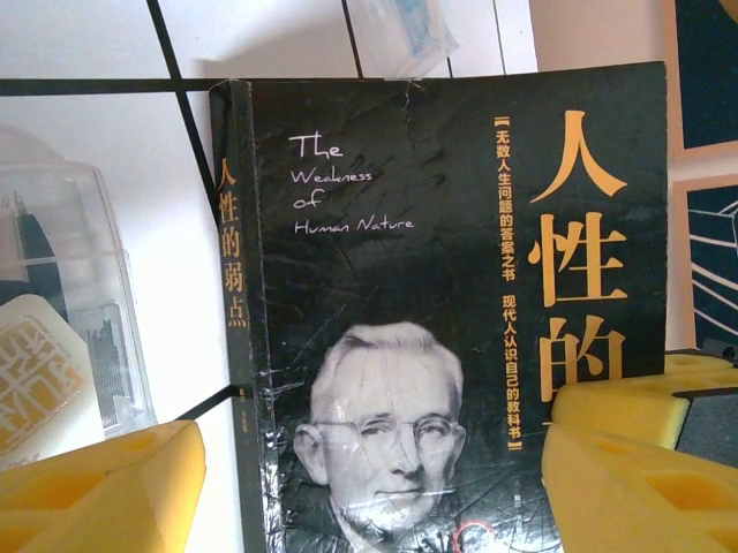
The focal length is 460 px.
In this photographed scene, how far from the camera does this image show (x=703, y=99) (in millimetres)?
425

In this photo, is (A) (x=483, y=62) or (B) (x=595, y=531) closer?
(B) (x=595, y=531)

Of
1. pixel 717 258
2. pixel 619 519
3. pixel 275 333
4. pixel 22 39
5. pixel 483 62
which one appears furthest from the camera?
pixel 717 258

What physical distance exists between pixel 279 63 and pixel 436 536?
0.187m

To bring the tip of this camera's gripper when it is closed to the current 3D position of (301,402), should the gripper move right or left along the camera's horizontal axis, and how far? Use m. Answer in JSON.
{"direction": "left", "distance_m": 0.023}

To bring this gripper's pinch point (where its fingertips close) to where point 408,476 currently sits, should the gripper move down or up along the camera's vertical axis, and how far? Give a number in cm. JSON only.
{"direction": "down", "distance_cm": 3.5}

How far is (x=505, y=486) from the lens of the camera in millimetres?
165

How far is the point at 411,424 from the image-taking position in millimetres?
159

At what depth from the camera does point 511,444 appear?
164 millimetres

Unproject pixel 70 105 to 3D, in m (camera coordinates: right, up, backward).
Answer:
(-0.078, 0.046, -0.119)

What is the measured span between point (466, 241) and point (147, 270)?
0.102 m

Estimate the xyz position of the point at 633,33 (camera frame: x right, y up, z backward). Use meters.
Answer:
(0.257, 0.237, -0.435)

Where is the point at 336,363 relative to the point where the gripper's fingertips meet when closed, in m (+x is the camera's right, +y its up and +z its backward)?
(-0.012, 0.006, -0.061)

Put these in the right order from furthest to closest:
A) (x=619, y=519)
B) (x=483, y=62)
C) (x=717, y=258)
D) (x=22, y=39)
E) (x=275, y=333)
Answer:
(x=717, y=258), (x=483, y=62), (x=275, y=333), (x=22, y=39), (x=619, y=519)

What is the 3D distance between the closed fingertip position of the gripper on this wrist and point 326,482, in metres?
0.074

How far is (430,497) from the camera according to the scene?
0.162 m

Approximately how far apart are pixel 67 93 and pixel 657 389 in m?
0.197

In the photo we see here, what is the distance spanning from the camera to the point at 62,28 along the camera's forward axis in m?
0.118

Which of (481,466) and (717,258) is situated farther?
(717,258)

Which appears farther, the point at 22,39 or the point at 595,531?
the point at 22,39

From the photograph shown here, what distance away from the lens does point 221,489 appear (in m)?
0.151

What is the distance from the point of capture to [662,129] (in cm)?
15.6

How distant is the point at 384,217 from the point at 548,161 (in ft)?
0.195

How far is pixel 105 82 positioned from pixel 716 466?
163 mm

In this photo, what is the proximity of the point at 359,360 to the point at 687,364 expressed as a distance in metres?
0.129

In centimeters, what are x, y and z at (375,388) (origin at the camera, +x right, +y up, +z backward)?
(0.3, -3.8, -15.7)

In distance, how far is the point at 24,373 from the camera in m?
0.110
